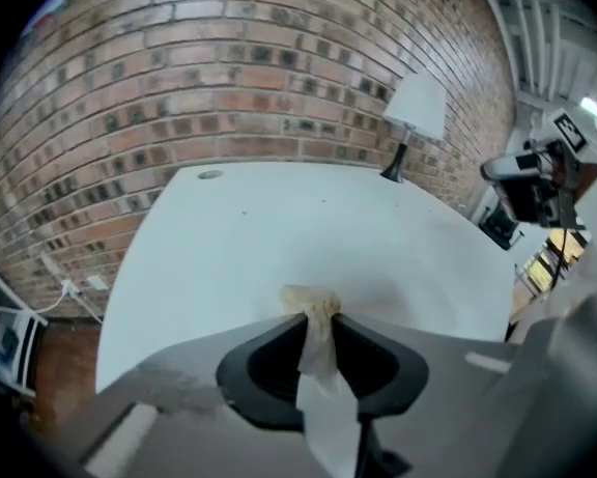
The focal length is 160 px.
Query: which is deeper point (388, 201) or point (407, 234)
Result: Point (388, 201)
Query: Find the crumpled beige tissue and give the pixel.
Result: (311, 302)
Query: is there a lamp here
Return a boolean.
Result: True
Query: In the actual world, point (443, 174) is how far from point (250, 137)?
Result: Roughly 47.8 inches
